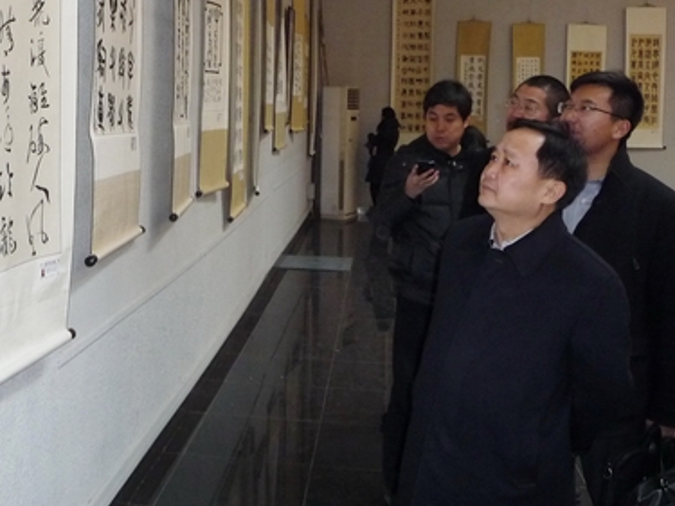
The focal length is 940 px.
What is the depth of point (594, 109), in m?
2.478
